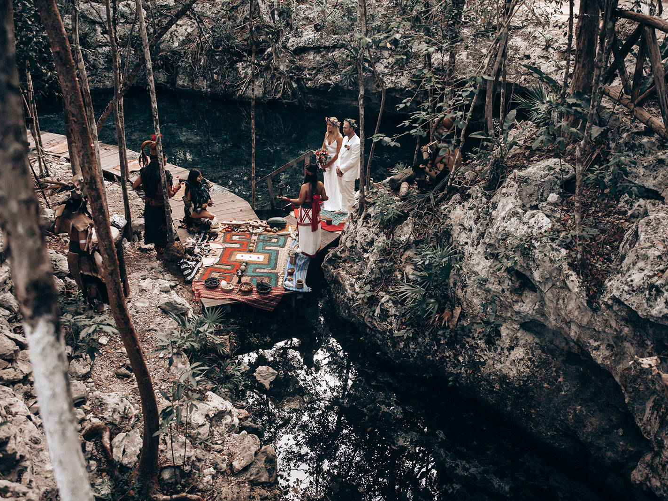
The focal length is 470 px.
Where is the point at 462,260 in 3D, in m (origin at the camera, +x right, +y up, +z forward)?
(1.93, -0.15, 6.98)

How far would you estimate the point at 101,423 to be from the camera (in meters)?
5.31

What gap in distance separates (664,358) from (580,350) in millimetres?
1254

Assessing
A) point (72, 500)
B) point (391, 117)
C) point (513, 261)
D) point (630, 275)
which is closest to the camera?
point (72, 500)

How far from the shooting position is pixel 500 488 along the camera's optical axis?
5.99 m

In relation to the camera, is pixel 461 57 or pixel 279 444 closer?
pixel 279 444

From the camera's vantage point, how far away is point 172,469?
5273 millimetres

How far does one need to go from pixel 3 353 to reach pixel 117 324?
1.91 m

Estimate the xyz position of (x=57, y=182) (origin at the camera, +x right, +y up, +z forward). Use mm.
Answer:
(-4992, 1224, 8422)

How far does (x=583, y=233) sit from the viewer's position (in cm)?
553

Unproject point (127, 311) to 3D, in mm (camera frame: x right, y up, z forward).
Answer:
(-1857, -548, 4187)

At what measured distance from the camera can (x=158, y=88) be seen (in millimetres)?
18948

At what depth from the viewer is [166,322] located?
734cm

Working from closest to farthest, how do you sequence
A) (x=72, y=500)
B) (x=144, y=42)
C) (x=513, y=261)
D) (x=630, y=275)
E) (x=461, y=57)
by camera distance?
(x=72, y=500) → (x=630, y=275) → (x=513, y=261) → (x=144, y=42) → (x=461, y=57)

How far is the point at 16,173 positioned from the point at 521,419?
262 inches

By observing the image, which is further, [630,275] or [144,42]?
[144,42]

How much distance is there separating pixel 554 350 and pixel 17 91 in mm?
6365

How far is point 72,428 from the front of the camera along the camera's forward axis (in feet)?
8.09

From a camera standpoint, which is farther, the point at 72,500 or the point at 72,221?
the point at 72,221

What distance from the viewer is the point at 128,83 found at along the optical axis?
8357mm

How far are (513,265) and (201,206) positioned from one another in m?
6.23

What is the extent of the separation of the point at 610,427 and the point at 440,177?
4.65 m

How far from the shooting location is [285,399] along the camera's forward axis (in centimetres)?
727
